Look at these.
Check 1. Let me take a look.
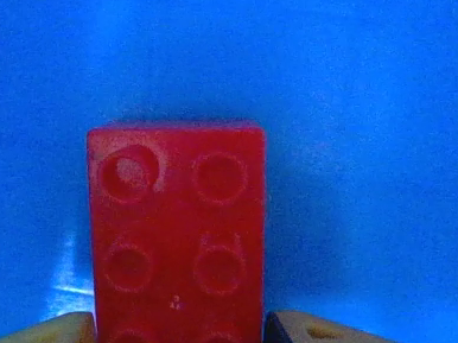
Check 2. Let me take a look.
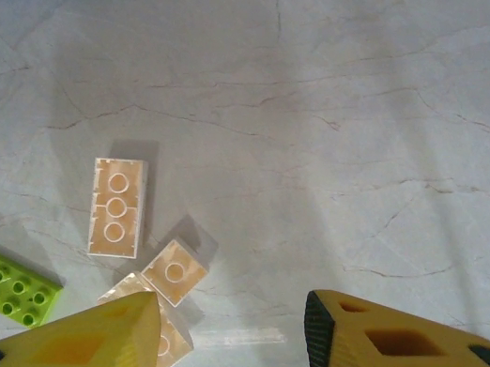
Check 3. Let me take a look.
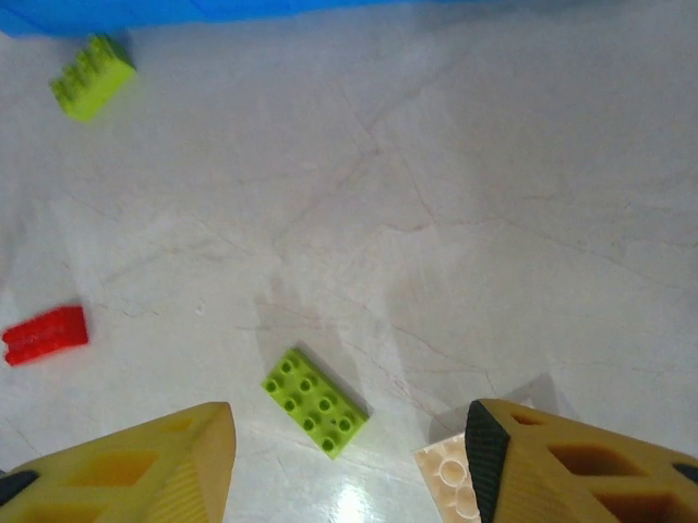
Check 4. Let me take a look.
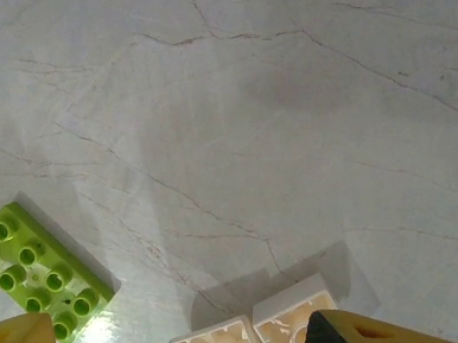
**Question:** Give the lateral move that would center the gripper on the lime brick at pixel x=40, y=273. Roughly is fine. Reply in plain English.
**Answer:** The lateral offset of the lime brick at pixel x=40, y=273 from the gripper fingertips is 60 mm left.

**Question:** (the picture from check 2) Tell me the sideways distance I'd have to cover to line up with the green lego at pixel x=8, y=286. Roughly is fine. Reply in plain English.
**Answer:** Relative to the jaws, the side-to-side position of the green lego at pixel x=8, y=286 is 151 mm left.

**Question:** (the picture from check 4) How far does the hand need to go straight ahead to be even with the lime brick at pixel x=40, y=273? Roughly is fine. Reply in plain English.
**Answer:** The forward distance from the fingertips along the gripper's pointing direction to the lime brick at pixel x=40, y=273 is 94 mm.

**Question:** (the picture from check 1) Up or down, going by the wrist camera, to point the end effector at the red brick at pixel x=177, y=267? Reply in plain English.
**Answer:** To aim directly at the red brick at pixel x=177, y=267, the end effector must shift, in its own camera frame, up.

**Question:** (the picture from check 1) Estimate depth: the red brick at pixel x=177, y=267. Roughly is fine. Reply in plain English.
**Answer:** The distance between the lens and the red brick at pixel x=177, y=267 is 81 mm.

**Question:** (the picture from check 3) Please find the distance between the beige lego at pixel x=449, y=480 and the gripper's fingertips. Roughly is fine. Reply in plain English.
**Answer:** From the fingertips, the distance to the beige lego at pixel x=449, y=480 comes to 152 mm.

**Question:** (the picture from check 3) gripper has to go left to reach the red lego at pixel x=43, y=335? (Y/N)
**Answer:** Y

